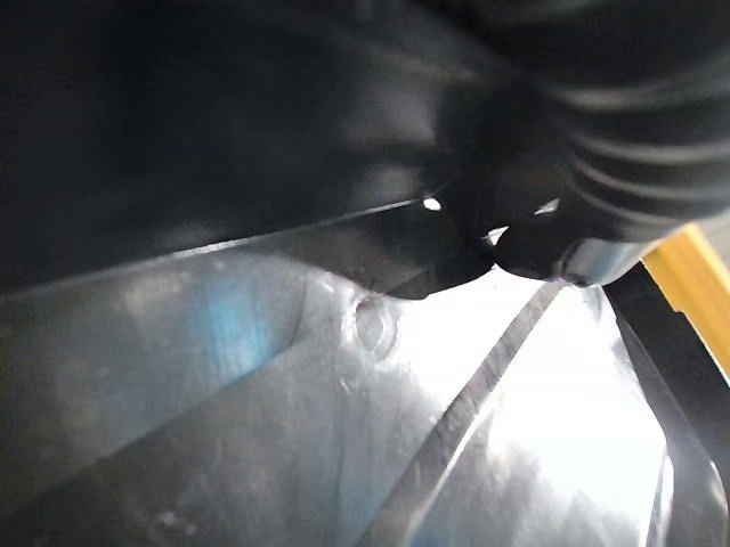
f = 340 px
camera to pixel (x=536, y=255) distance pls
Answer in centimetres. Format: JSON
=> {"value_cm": 8.9}
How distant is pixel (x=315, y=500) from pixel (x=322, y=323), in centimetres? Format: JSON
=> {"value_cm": 3.5}
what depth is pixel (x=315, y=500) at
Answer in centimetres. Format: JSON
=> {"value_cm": 6.7}
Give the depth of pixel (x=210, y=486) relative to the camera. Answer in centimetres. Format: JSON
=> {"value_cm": 5.8}
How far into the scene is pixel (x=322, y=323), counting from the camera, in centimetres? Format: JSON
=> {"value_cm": 7.7}
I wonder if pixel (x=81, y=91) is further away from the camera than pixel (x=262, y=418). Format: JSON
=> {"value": false}
